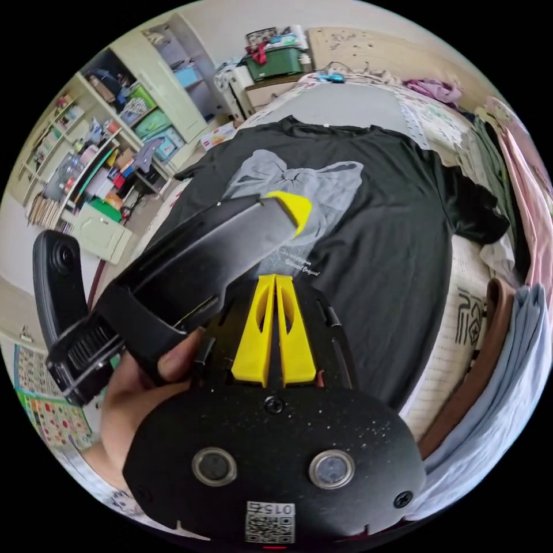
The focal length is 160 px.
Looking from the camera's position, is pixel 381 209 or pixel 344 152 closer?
pixel 381 209

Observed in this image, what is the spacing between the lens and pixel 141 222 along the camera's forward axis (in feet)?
4.93

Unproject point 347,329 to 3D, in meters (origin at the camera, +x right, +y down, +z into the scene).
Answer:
(0.081, 0.055, 0.159)

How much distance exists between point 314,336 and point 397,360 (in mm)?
147

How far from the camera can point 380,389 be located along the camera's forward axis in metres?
0.13

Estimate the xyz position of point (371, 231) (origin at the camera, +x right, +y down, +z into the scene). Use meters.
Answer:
(0.131, -0.063, 0.187)

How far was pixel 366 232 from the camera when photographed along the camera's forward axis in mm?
189

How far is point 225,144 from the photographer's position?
1.365ft

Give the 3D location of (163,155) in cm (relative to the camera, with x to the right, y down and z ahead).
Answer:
(-135.2, -151.5, 134.6)

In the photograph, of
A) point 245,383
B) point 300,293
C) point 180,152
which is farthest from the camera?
point 180,152

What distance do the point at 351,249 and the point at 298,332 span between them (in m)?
0.15

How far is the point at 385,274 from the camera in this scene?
16.6cm

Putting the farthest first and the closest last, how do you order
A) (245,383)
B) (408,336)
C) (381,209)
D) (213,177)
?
(213,177) → (381,209) → (408,336) → (245,383)

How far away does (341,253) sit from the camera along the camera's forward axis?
18.8 cm

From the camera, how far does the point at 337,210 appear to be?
0.21 metres

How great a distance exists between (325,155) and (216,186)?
0.24 metres

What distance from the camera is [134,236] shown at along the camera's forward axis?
4.801 ft

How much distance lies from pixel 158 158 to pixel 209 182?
2.00m

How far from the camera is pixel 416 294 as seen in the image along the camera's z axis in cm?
14.8

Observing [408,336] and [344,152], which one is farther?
[344,152]

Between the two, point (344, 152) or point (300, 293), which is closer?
point (300, 293)

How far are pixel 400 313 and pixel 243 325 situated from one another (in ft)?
0.58

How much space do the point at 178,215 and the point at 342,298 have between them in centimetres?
36.9
